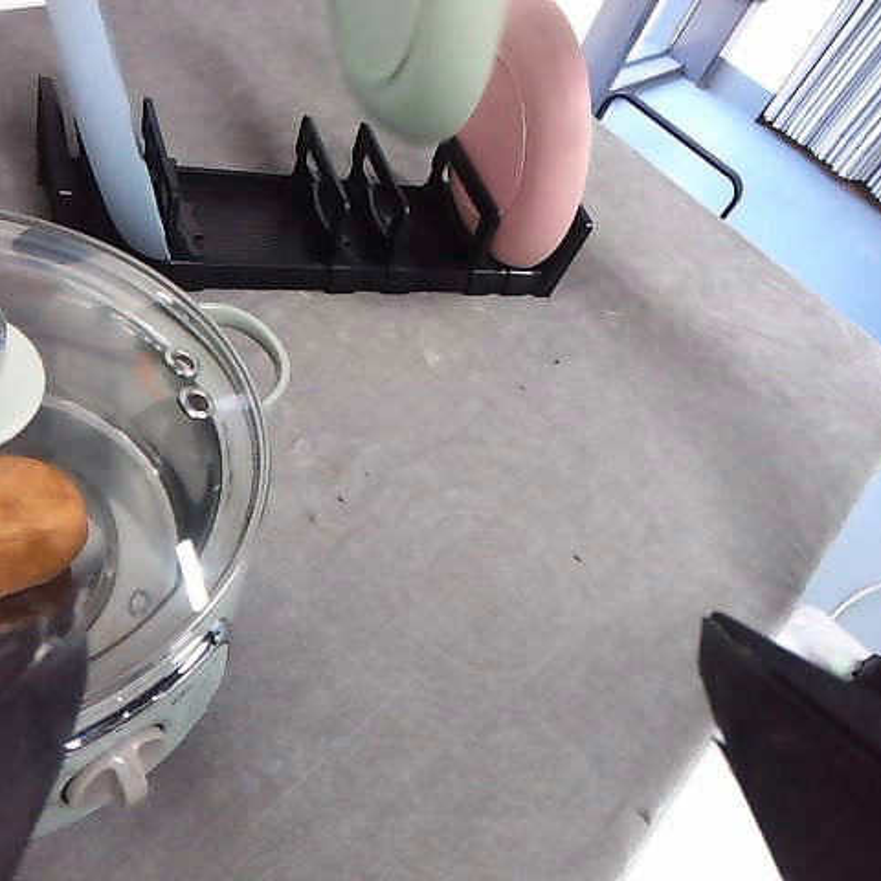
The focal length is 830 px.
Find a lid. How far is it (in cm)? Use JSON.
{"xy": [149, 413], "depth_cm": 42.7}
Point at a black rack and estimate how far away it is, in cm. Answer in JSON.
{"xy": [300, 230], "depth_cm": 67.6}
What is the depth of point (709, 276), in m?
0.86
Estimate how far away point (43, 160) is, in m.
0.60
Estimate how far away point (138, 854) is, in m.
0.37
